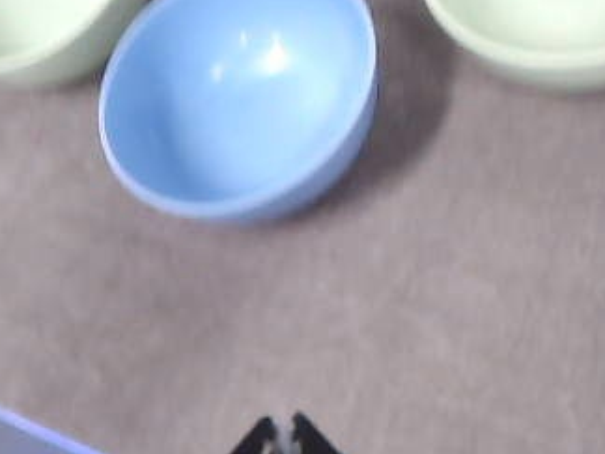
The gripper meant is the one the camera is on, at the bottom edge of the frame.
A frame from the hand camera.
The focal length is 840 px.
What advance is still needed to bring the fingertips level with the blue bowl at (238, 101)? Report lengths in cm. 32.6
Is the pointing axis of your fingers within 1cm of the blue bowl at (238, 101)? no
